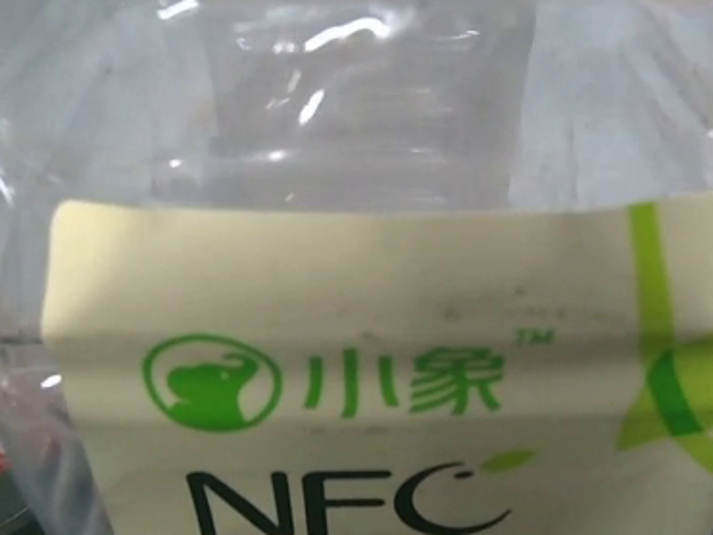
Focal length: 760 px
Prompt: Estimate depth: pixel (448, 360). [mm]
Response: 57 mm.

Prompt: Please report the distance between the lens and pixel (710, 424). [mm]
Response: 59 mm.

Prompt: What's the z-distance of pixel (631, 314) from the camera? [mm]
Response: 54 mm.

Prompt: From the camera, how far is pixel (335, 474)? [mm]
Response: 62 mm.

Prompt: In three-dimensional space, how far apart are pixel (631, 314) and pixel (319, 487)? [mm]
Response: 29 mm.

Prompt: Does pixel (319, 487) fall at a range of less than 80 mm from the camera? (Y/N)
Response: Y.

